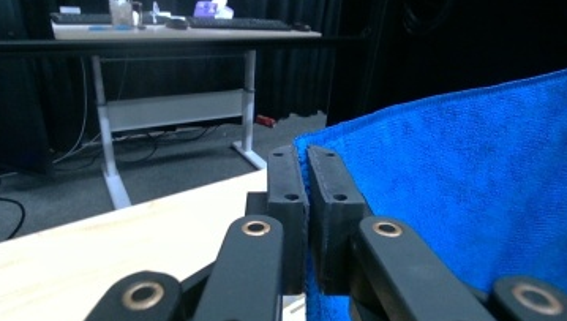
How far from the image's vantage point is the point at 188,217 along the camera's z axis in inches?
18.46

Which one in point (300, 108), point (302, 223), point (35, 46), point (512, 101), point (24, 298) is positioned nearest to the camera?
point (302, 223)

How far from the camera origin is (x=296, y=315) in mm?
335

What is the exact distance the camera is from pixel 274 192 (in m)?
0.084

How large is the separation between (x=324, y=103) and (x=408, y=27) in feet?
4.395

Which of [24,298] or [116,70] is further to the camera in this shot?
[116,70]

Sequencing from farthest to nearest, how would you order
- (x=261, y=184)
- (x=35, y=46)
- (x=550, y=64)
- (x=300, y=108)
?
1. (x=300, y=108)
2. (x=550, y=64)
3. (x=35, y=46)
4. (x=261, y=184)

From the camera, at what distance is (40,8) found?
1.491 metres

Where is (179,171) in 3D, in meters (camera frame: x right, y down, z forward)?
(-0.540, 0.057, 1.748)

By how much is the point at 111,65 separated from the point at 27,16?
15.60 inches

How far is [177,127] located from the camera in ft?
7.034

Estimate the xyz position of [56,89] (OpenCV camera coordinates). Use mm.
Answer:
(-1123, -351, 1624)

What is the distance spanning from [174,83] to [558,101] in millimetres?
1981

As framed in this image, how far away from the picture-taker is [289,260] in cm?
8.2

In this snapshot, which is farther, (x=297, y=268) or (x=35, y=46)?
(x=35, y=46)

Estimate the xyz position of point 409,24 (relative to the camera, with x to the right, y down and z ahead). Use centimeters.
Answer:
(52.6, -56.9, 144.6)

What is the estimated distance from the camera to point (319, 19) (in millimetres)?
2450

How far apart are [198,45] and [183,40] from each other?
0.046 metres

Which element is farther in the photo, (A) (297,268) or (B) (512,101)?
(B) (512,101)

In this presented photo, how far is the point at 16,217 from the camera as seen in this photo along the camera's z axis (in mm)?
1322

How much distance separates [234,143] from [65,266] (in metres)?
1.690

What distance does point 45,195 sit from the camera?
146.1 cm

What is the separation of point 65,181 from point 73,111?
1.240ft
